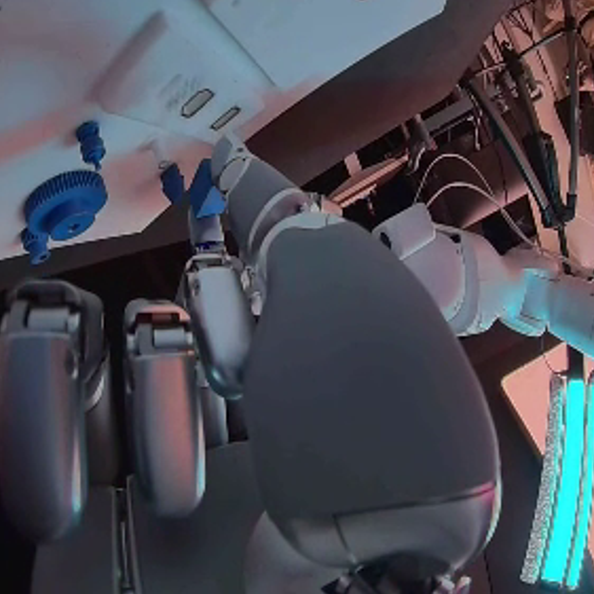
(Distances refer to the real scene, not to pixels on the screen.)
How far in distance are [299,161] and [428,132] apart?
0.981 m

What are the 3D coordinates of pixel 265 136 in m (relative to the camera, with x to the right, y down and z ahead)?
(-0.032, -0.137, 0.280)

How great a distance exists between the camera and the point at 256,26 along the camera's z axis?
11.6cm

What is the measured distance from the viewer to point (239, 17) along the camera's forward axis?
0.105 metres

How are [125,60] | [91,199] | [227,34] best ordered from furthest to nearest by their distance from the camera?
[91,199] → [227,34] → [125,60]

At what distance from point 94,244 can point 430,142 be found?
1281 mm

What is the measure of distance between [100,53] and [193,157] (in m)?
0.144

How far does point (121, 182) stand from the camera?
19.3cm

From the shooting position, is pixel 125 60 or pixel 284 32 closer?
pixel 125 60

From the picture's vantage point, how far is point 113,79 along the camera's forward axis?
98 millimetres

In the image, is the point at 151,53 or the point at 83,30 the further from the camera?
the point at 151,53

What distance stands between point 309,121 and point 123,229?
23.9cm

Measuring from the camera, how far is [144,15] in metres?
0.083

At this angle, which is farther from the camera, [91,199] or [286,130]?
[286,130]

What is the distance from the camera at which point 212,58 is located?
4.88 inches

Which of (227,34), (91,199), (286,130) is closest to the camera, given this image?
(227,34)

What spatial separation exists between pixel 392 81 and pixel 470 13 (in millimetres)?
121

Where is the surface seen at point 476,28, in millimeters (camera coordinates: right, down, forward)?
(231, -259, 251)

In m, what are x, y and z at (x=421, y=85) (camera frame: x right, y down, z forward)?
(0.205, -0.264, 0.380)

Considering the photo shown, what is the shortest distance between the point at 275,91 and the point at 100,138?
0.441ft

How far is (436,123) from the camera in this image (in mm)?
1118

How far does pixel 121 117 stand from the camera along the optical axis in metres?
0.128

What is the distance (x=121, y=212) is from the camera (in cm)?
23.9
